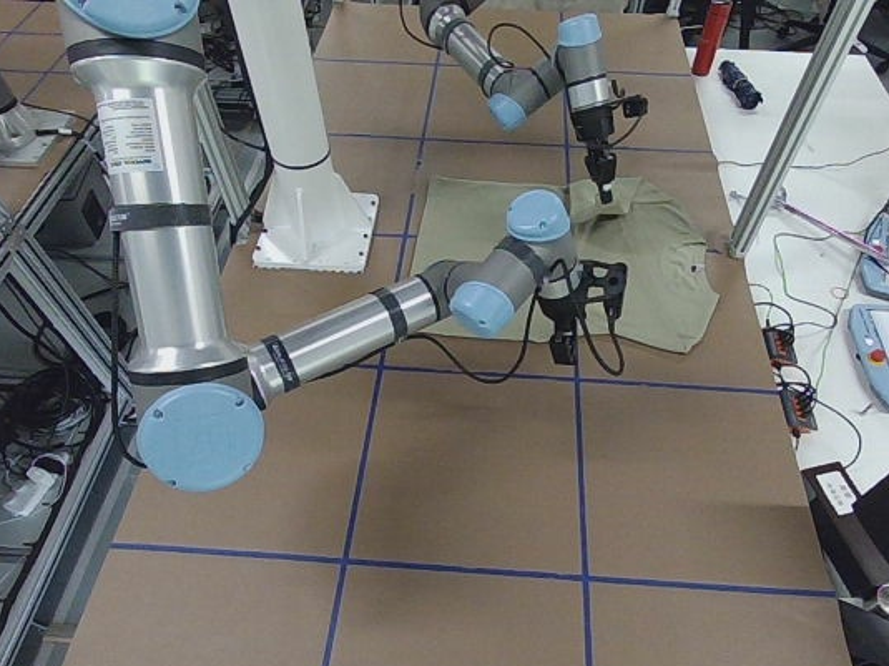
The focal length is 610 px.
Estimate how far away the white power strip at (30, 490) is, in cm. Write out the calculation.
True size ≈ 15.7 cm
Endpoints: (16, 512), (45, 469)
Apparent size = sqrt((45 - 16)^2 + (512 - 469)^2) = 52 px
Depth = focal length * true size / apparent size = 610 * 15.7 / 52 = 184.2 cm
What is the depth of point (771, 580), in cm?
100.4
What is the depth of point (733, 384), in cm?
123.2
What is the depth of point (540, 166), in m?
1.640
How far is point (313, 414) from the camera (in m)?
1.187
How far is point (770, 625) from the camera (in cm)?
96.6
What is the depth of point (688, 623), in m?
0.966
